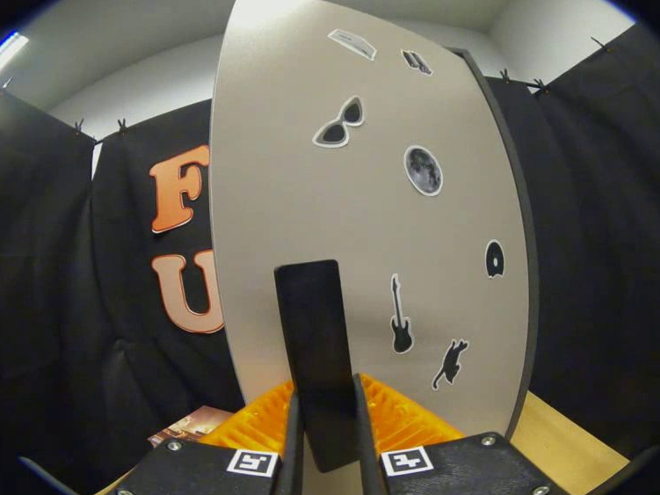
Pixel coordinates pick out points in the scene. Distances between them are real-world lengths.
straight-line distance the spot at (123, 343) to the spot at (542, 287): 161 centimetres.
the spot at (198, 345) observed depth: 82 centimetres.
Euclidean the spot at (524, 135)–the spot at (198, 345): 158 centimetres.
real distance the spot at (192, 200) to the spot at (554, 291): 141 centimetres.
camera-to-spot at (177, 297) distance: 83 centimetres.
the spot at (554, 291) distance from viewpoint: 90 centimetres.
